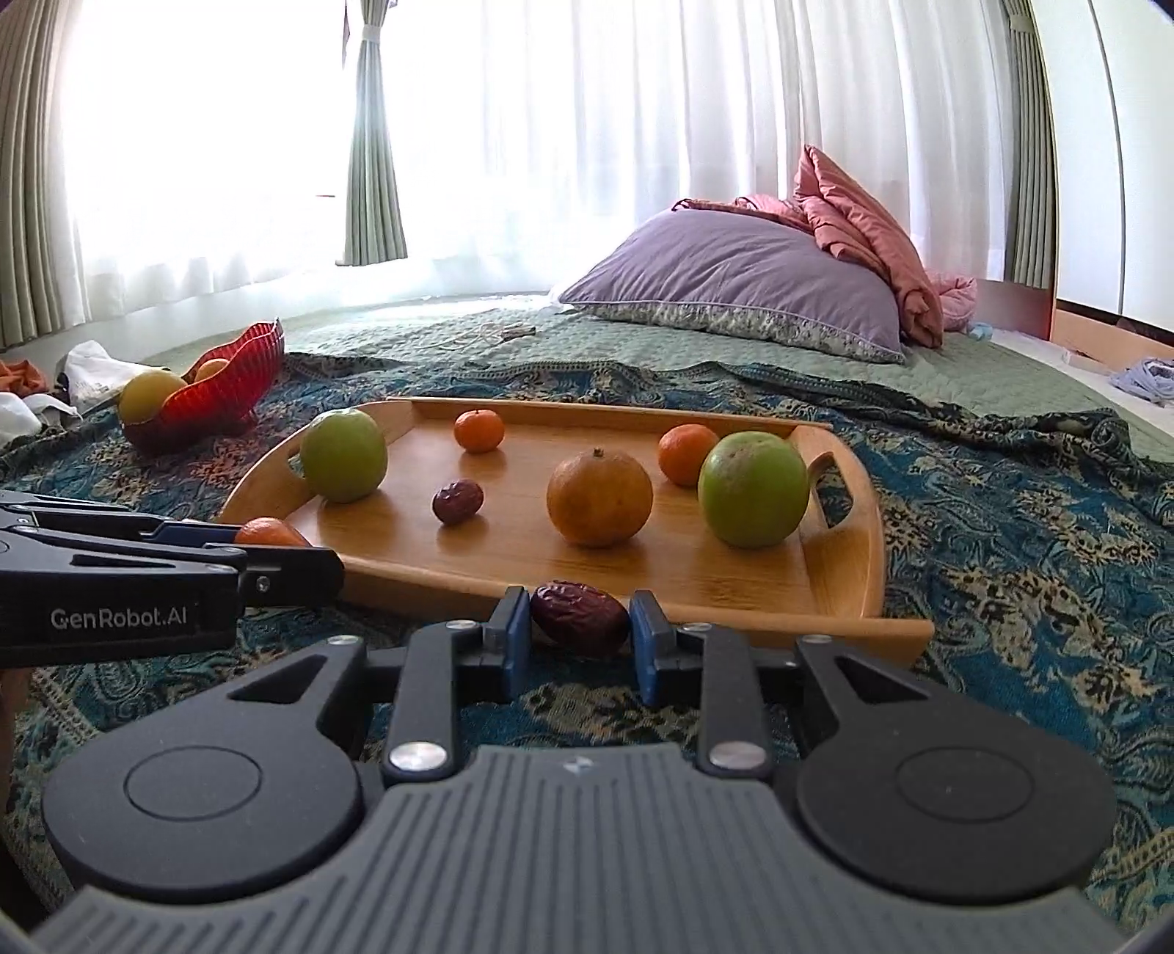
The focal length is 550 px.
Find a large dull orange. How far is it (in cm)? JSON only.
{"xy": [601, 492], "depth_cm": 25.4}
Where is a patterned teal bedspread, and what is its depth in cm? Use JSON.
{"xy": [1033, 534], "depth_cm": 26.6}
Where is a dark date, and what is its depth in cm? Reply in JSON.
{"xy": [462, 498], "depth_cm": 29.4}
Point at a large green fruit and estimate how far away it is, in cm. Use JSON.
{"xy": [752, 488], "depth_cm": 24.9}
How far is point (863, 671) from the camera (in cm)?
7.6
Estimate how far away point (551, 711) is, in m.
0.184
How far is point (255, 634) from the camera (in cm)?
21.2
